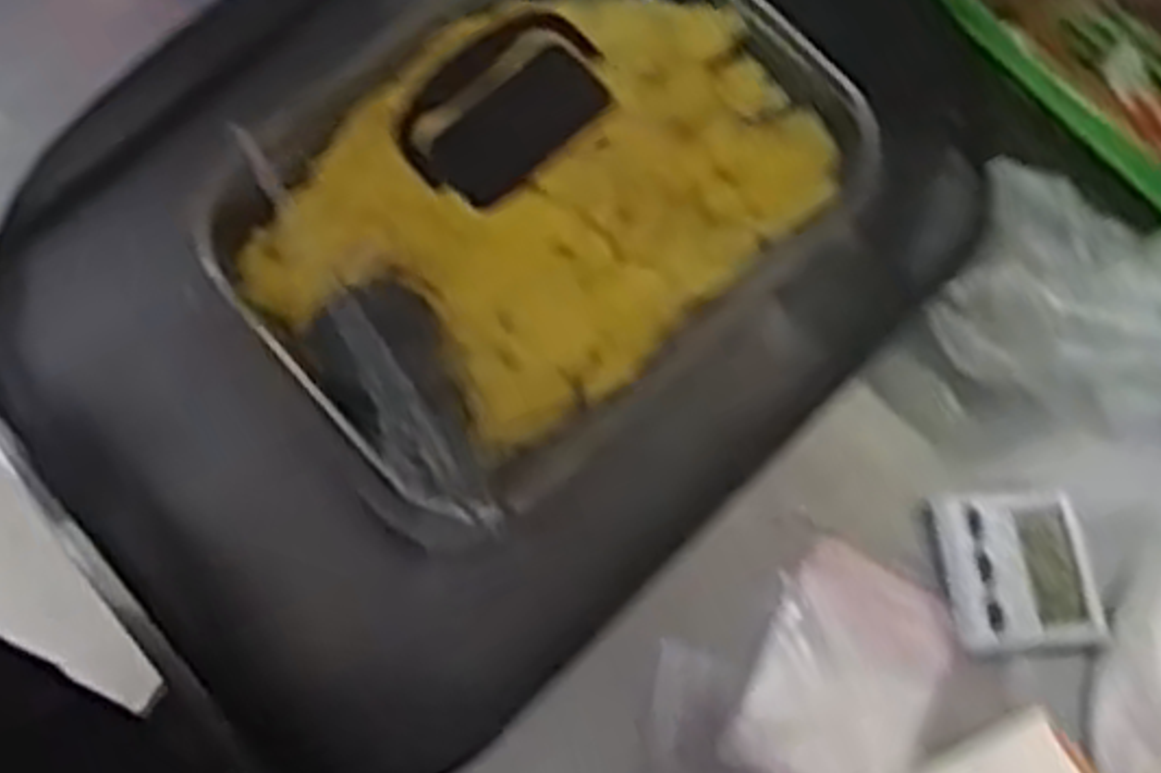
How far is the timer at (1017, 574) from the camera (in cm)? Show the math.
Edges: (928, 502), (1104, 642)
Physical size: about 10.2 cm
Apparent size = sqrt((1104 - 928)^2 + (642 - 502)^2) = 225 px
Focal length: about 1470 px
Distance = focal length * physical size / apparent size = 1470 * 10.2 / 225 = 66.6 cm
